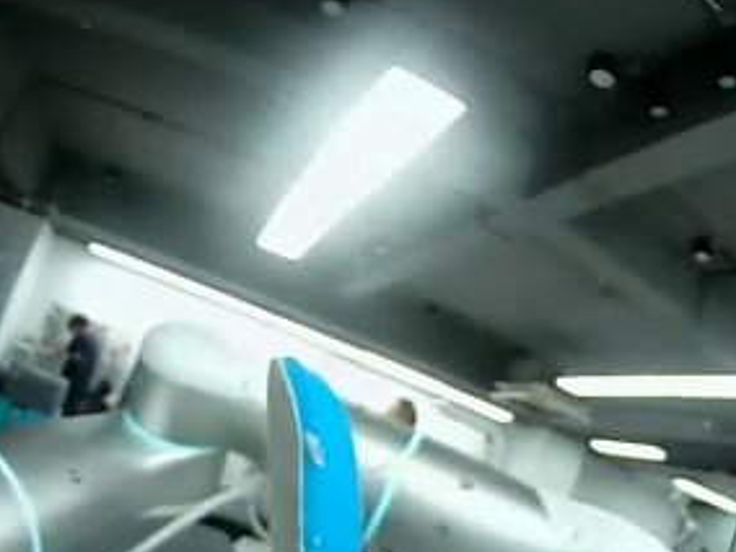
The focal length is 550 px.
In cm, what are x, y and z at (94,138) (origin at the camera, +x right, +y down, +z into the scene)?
(-221.5, -122.8, 407.5)

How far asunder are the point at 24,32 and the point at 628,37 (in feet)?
11.641

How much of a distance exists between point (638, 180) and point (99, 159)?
4187mm

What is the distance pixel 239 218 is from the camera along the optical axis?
4600mm

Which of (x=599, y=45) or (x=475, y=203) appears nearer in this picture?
(x=599, y=45)

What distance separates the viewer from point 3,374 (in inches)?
67.84

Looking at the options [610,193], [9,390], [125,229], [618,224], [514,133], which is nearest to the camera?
[9,390]

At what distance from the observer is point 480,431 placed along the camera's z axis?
17.225 feet

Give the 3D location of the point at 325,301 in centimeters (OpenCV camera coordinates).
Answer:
(-38.3, 23.2, 493.8)

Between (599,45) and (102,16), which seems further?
(102,16)

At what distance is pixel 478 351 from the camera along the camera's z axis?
16.811 ft

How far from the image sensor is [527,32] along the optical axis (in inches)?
82.38

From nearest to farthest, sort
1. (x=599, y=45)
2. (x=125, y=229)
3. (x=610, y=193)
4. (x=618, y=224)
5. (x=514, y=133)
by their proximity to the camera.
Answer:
1. (x=599, y=45)
2. (x=610, y=193)
3. (x=514, y=133)
4. (x=618, y=224)
5. (x=125, y=229)

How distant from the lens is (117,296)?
481.1 cm

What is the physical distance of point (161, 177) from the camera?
169.71 inches

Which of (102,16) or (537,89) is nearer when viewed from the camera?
(537,89)

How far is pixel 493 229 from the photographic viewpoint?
124.15 inches

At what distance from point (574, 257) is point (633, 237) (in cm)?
40.6

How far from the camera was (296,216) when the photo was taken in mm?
2859

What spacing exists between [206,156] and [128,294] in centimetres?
181.2

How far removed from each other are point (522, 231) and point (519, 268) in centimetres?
76.7

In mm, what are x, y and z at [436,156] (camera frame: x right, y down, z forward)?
(389, -678, 3038)

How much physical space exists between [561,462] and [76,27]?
5.615m
